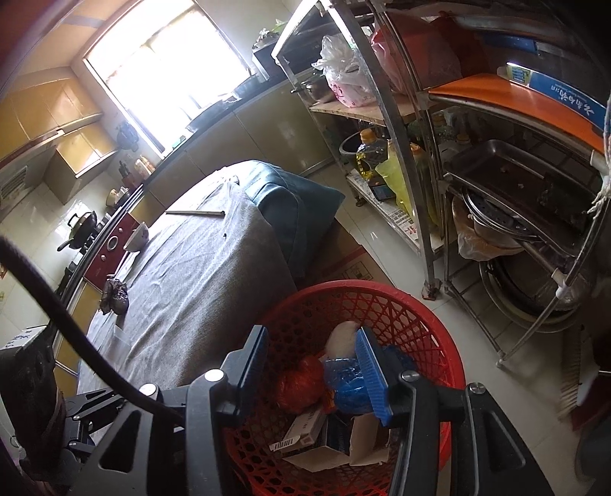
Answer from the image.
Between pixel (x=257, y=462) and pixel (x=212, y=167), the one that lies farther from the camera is pixel (x=212, y=167).
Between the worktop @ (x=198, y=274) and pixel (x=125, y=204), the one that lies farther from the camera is pixel (x=125, y=204).
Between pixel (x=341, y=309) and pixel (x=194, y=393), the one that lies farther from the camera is pixel (x=341, y=309).
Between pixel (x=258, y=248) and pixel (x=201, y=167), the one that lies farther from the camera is pixel (x=201, y=167).
